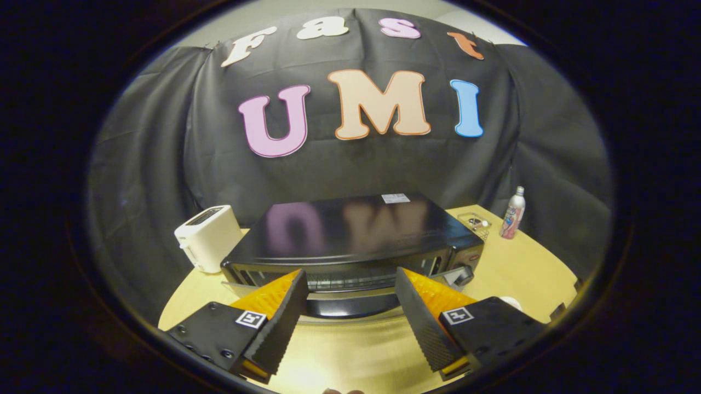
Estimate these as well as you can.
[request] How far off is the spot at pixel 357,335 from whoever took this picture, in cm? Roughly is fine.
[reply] It's about 23 centimeters away.
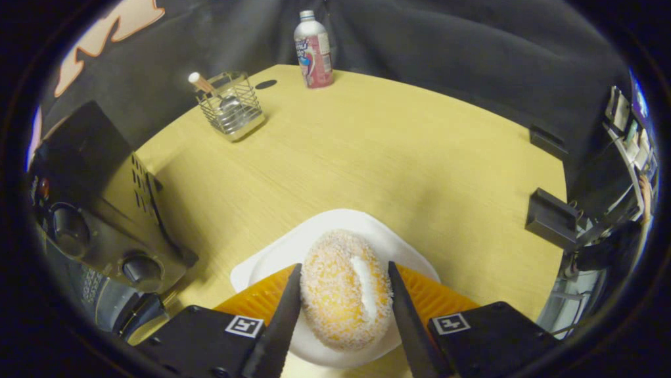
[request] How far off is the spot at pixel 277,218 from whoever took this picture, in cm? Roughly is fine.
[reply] It's about 21 centimeters away.
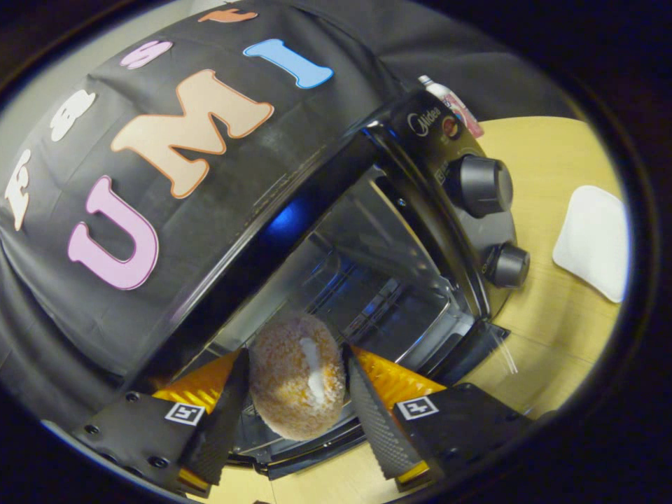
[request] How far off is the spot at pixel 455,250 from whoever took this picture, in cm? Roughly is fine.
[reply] It's about 12 centimeters away.
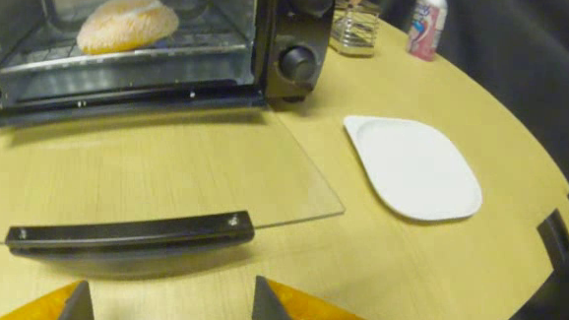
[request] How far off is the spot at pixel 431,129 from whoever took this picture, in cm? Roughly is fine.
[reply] It's about 35 centimeters away.
